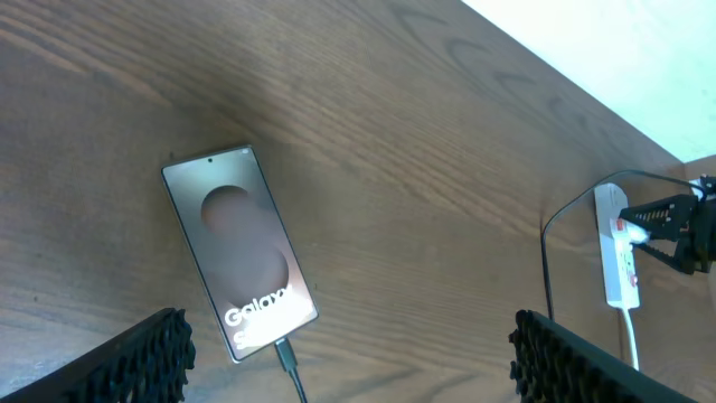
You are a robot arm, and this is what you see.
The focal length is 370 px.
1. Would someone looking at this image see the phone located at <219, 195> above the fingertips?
yes
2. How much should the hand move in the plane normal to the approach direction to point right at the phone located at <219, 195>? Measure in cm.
11.4 centimetres left and 5.2 centimetres down
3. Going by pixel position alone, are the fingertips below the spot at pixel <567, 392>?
no
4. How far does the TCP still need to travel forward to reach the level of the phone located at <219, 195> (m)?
0.195 metres
